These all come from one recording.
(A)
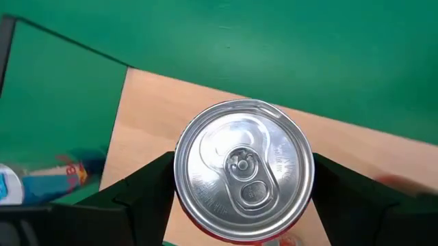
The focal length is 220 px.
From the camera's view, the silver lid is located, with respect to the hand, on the left.
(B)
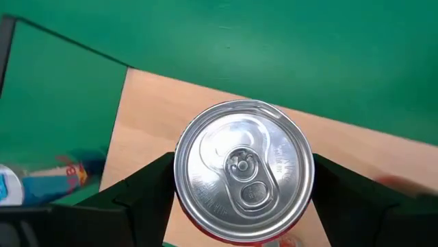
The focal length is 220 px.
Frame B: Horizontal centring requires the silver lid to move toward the right.
